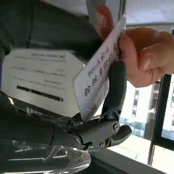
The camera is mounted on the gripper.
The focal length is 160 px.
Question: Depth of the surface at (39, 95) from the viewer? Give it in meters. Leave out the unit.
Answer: 3.674

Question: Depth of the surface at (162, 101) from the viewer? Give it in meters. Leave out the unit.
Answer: 2.945

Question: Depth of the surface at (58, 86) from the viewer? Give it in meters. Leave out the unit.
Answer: 3.314

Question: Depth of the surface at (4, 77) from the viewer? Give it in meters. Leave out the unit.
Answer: 4.508

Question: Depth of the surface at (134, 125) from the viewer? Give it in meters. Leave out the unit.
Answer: 3.418

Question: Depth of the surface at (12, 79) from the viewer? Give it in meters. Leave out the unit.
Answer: 4.282

